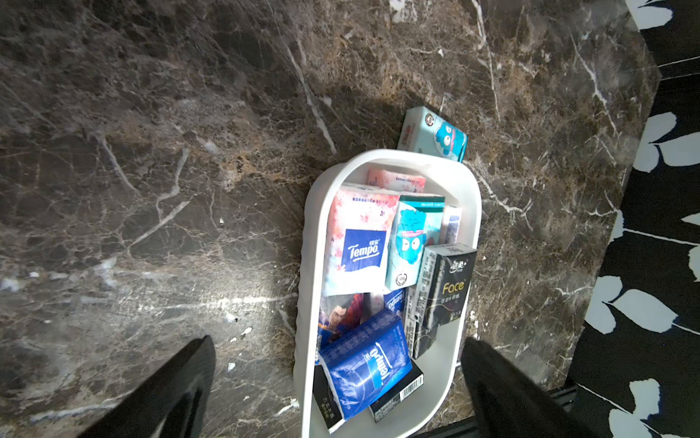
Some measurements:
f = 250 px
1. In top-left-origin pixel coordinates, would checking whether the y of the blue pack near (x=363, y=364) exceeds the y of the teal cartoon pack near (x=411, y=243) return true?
yes
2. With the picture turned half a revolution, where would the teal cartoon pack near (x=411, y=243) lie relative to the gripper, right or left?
left
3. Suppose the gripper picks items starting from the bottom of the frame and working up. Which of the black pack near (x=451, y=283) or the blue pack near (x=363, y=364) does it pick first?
the blue pack
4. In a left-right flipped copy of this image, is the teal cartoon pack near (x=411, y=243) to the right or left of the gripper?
left
